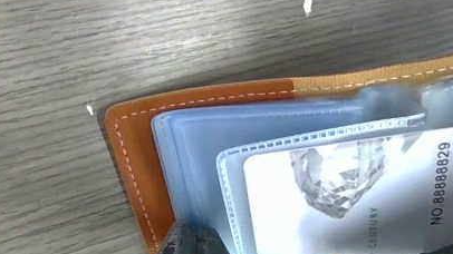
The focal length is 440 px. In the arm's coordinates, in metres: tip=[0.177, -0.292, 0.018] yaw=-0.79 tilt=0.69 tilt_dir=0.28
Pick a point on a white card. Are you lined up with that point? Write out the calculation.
White card: at (348, 204)
Spot straight below the gripper: (186, 229)
Error right in the picture ≈ 0.028 m
Error up in the picture ≈ 0.021 m
Picture right, in the arm's axes = (cos(yaw), sin(yaw)) = (cos(-0.79), sin(-0.79)) = (0.704, -0.710)
Picture up, in the arm's axes = (-sin(yaw), cos(yaw)) = (0.710, 0.704)
Move = error right · picture right + error up · picture up = 0.028 · (0.704, -0.710) + 0.021 · (0.710, 0.704) = (0.035, -0.005) m
Goal = tip + move = (0.177, -0.292) + (0.035, -0.005) = (0.212, -0.297) m
Distance to move = √(0.035² + (-0.005)²) = 0.035 m
Lined up (within 0.02 m)? 0.035 ≥ 0.02, so no
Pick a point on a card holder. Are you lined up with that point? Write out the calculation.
Card holder: at (136, 154)
Spot straight below the gripper: (186, 229)
Error right in the picture ≈ -0.019 m
Error up in the picture ≈ 0.030 m
Picture right, in the arm's axes = (cos(yaw), sin(yaw)) = (cos(-0.79), sin(-0.79)) = (0.704, -0.710)
Picture up, in the arm's axes = (-sin(yaw), cos(yaw)) = (0.710, 0.704)
Move = error right · picture right + error up · picture up = -0.019 · (0.704, -0.710) + 0.030 · (0.710, 0.704) = (0.008, 0.035) m
Goal = tip + move = (0.177, -0.292) + (0.008, 0.035) = (0.185, -0.257) m
Distance to move = √(0.008² + 0.035²) = 0.036 m
Lined up (within 0.02 m)? 0.036 ≥ 0.02, so no
